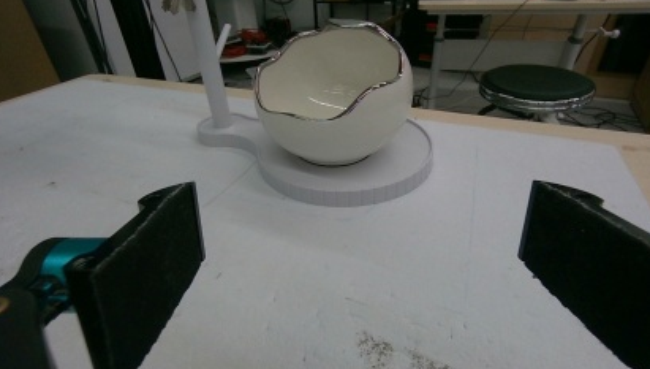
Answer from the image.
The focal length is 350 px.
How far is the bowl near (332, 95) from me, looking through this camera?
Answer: Around 32.4 centimeters
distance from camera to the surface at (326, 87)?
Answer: Around 32.2 centimeters
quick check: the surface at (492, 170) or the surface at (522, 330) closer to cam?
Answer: The surface at (522, 330)
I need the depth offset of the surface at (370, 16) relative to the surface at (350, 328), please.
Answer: Around 283.0 centimeters
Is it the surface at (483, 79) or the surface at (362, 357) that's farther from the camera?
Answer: The surface at (483, 79)
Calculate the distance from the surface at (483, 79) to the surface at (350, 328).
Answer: Around 114.1 centimeters
